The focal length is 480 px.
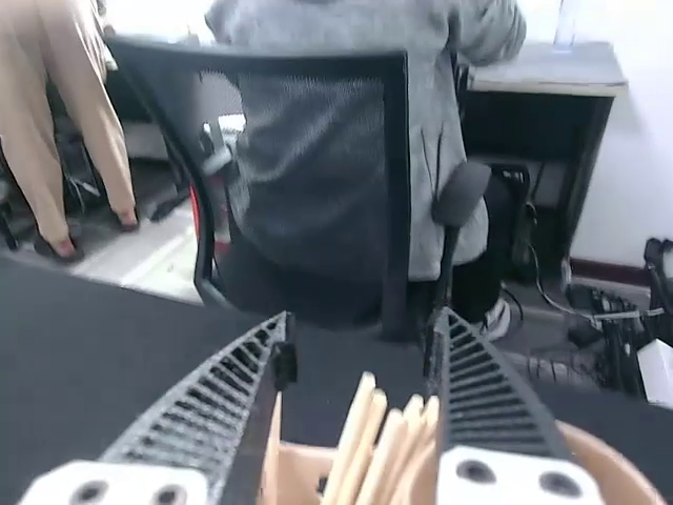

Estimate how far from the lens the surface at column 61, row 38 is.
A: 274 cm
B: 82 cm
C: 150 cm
C
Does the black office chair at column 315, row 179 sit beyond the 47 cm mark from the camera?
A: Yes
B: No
A
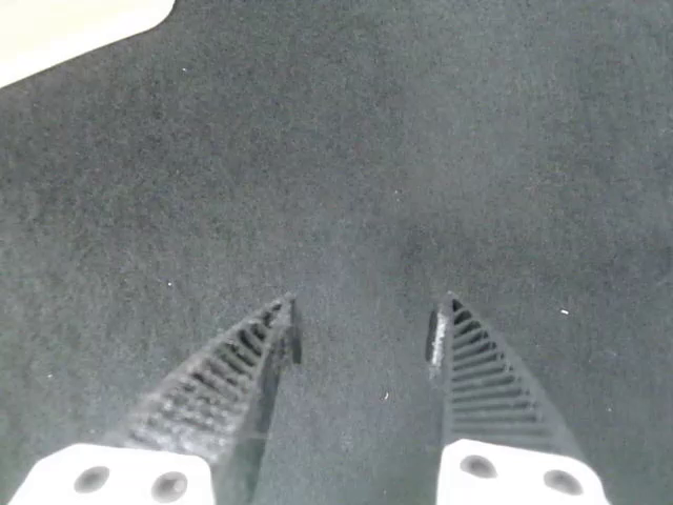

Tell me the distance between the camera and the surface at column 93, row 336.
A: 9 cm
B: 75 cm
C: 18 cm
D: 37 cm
C
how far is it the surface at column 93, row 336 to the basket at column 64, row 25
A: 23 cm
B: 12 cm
B
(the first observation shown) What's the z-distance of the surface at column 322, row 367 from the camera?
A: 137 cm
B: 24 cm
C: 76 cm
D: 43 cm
D
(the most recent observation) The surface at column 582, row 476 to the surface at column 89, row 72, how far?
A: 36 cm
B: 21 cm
B
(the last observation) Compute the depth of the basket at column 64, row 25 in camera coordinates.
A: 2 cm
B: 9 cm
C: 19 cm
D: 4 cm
C
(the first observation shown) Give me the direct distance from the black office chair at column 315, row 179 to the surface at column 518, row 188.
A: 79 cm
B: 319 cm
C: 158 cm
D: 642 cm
A
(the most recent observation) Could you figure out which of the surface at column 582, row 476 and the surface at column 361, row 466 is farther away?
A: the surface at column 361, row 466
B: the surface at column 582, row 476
A
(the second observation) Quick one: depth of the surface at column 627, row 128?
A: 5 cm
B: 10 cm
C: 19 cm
C
